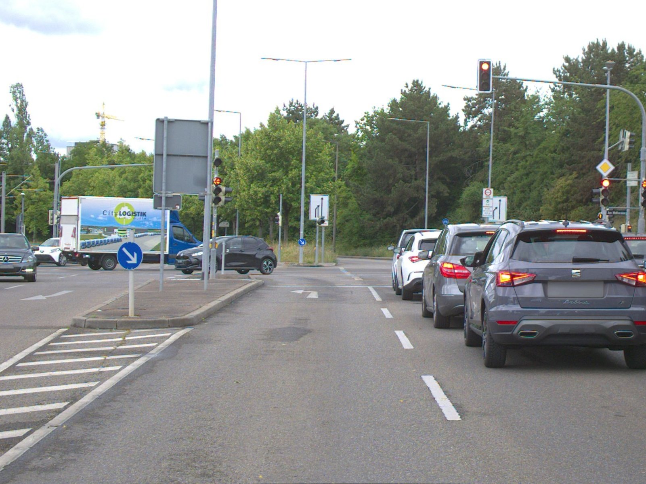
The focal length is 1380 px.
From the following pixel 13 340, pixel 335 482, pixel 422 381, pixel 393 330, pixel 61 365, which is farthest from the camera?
pixel 393 330

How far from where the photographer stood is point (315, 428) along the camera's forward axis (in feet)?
33.5

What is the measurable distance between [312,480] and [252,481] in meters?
0.36

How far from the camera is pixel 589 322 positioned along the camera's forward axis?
13.6m

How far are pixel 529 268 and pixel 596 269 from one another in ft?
2.18

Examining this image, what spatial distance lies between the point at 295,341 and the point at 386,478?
31.4 ft

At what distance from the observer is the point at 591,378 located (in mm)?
13620

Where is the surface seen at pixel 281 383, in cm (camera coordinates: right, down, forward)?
(-39, 133, 1307)

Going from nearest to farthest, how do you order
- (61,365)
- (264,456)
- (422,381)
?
1. (264,456)
2. (422,381)
3. (61,365)

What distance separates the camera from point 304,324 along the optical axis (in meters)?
21.2

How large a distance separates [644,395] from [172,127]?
18.9 metres

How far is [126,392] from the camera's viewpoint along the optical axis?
12.3 m

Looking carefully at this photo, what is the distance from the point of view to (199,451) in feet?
30.4

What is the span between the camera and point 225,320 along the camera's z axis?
22.1 metres

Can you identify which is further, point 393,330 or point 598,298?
point 393,330

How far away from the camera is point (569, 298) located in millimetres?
13650

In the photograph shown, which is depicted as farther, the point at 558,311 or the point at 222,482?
the point at 558,311

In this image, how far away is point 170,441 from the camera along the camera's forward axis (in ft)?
31.5

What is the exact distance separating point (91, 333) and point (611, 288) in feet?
26.4

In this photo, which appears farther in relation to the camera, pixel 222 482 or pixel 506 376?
pixel 506 376

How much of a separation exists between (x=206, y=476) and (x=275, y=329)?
11.8 metres

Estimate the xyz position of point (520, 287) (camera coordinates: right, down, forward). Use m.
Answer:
(1.97, 0.45, 13.76)

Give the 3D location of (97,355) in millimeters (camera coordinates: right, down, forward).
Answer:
(-2562, 1283, 15778)
